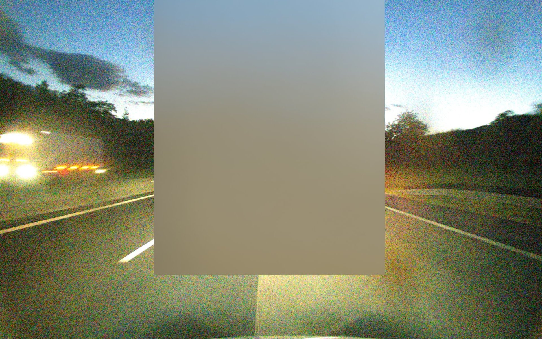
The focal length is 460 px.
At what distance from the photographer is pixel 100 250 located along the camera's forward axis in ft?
27.2

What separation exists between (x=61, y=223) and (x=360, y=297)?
30.3 feet

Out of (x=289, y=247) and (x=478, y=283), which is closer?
(x=478, y=283)

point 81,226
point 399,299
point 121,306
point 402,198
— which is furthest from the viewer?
point 402,198

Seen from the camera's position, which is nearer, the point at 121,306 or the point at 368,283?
the point at 121,306

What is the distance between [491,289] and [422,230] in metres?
5.86

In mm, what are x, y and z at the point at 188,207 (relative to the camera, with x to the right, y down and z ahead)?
(-3351, 1500, 17489)

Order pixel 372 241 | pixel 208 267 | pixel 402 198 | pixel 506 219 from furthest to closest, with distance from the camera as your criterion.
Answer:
pixel 402 198 → pixel 506 219 → pixel 372 241 → pixel 208 267

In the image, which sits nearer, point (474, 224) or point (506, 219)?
point (474, 224)

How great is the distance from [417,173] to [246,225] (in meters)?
31.1

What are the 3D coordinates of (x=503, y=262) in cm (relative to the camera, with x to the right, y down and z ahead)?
(388, 155, 776)

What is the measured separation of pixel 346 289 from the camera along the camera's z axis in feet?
19.5

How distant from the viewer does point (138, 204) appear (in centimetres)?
1849

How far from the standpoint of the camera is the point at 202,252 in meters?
8.35

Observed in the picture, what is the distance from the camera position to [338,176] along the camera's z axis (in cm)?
1622

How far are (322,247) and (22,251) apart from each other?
5.53 m

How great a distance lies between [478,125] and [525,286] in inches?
2558

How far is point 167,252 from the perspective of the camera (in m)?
8.32

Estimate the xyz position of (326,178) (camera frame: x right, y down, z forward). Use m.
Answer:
(2.00, 0.42, 17.78)

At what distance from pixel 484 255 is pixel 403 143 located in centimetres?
4486

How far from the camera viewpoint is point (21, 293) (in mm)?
5468

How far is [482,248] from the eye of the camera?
912 cm

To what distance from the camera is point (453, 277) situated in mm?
6559
